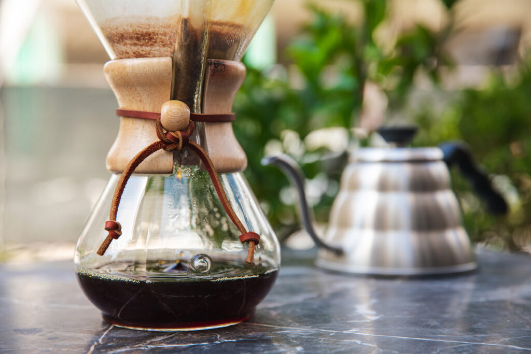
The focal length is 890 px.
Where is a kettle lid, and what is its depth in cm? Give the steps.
Location: (397, 147)
Opposite edges: (356, 151), (439, 149)
Apparent size = sqrt((439 - 356)**2 + (151 - 149)**2) = 83 px
True size ~ 7.5 cm
Distance = focal length * true size / apparent size = 890 * 7.5 / 83 = 80.4 cm
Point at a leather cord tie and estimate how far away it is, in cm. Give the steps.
Location: (170, 146)
Opposite edges: (117, 114), (259, 237)
Apparent size = sqrt((259 - 117)**2 + (237 - 114)**2) = 188 px
True size ~ 12.1 cm
Distance = focal length * true size / apparent size = 890 * 12.1 / 188 = 57.3 cm
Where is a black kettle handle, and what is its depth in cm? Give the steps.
Location: (474, 175)
Opposite edges: (447, 142), (505, 213)
Apparent size = sqrt((505 - 447)**2 + (213 - 142)**2) = 92 px
True size ~ 8.7 cm
Distance = focal length * true size / apparent size = 890 * 8.7 / 92 = 84.2 cm
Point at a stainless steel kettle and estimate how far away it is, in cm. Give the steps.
Location: (397, 209)
Opposite edges: (302, 216), (504, 201)
Apparent size = sqrt((504 - 302)**2 + (216 - 201)**2) = 203 px
True size ~ 17.8 cm
Distance = focal length * true size / apparent size = 890 * 17.8 / 203 = 78.0 cm
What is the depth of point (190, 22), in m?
0.569
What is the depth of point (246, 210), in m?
0.597
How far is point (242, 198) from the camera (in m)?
0.600
